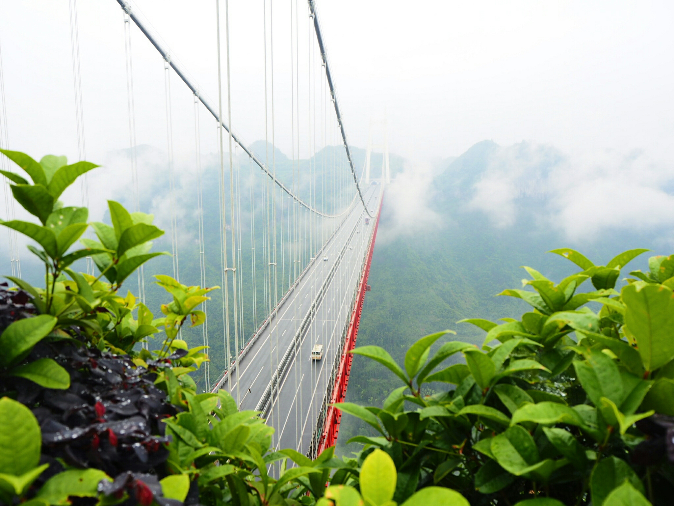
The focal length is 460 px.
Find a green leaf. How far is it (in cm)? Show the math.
Location: (547, 414)
Endpoints: (514, 413), (582, 417)
Size in pixels = sqrt((582 - 514)^2 + (417 - 413)^2) = 68 px
Physical size: about 7.5 cm
Distance = focal length * physical size / size in pixels = 460 * 7.5 / 68 = 50.7 cm
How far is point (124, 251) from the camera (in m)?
0.533
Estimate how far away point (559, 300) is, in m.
0.565
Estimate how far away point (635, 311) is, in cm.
50.1
